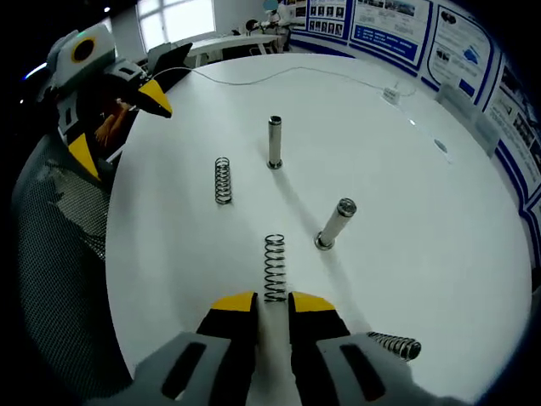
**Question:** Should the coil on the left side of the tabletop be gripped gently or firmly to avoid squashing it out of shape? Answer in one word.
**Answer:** Gently

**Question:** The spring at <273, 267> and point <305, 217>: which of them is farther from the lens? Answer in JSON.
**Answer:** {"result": "point <305, 217>"}

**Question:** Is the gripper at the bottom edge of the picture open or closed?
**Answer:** Slightly open

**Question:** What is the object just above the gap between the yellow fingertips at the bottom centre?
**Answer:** A metal coil spring

